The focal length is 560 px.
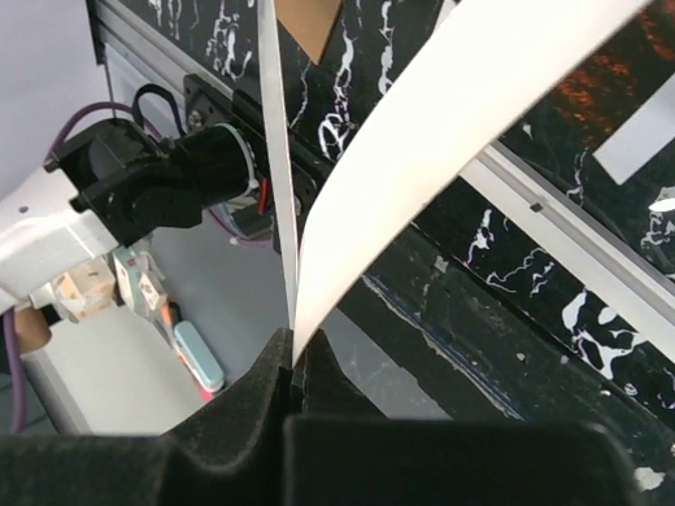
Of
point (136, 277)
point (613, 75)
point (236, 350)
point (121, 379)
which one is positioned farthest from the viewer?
point (121, 379)

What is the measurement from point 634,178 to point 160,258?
694mm

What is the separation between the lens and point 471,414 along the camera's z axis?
1.282 ft

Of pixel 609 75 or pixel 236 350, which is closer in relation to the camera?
pixel 609 75

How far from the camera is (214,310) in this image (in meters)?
0.729

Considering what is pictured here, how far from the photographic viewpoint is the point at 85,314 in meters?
1.039

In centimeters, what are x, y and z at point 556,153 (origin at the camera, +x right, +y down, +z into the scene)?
(10.3, -4.7, 26.9)

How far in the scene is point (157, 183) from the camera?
40.4cm

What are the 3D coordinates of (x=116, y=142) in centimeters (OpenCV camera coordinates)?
(-16.0, -8.0, 40.5)

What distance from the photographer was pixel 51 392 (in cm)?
240.2

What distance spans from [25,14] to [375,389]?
0.528 m

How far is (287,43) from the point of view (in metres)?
0.395

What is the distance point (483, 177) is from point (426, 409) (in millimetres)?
215

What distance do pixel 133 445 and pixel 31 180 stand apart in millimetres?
423

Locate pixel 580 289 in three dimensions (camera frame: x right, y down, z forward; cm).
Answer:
(12.3, 1.9, 28.6)

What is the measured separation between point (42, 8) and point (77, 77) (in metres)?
0.087

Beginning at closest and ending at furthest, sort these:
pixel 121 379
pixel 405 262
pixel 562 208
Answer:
pixel 562 208, pixel 405 262, pixel 121 379

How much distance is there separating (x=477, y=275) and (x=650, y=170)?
0.410 feet

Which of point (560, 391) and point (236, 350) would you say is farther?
point (236, 350)

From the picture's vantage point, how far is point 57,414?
2359 mm

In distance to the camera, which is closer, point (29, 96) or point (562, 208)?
point (562, 208)

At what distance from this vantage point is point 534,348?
32.9 cm

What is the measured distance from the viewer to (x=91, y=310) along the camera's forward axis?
1.045 m
